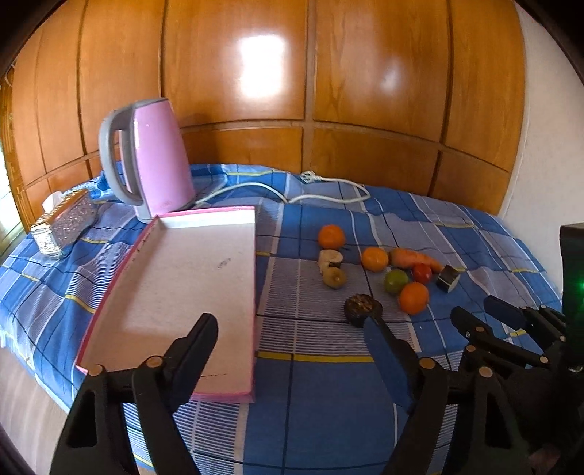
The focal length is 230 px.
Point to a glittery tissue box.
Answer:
[62,227]

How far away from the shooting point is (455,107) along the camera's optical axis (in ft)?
1.27

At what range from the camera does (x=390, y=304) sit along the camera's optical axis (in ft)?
0.83

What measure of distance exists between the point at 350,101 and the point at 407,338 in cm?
51.2

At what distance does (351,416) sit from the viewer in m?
0.15

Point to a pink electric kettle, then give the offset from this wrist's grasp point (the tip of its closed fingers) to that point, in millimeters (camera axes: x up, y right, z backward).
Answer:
(153, 160), offset (201, -244, -192)

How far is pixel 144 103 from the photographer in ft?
0.85

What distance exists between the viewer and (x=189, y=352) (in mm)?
76

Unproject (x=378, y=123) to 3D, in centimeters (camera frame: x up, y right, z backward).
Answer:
(32.8, 22.4, -46.3)

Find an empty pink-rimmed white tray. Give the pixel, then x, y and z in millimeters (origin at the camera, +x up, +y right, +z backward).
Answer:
(189, 288), at (-43, -123, -256)

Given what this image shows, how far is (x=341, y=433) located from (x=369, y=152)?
0.58 m

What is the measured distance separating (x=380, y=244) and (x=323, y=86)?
0.39 meters

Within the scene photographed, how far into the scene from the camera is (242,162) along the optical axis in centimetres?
54.3

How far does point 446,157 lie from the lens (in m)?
0.49

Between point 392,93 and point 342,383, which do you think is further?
point 392,93

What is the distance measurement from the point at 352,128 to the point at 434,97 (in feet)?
0.88

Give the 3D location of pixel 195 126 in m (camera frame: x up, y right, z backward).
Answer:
(0.334, -0.245, -0.480)

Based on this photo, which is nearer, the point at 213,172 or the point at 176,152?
the point at 176,152

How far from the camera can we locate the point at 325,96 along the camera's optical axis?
1.420 feet

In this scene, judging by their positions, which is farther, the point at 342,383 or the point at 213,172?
the point at 213,172
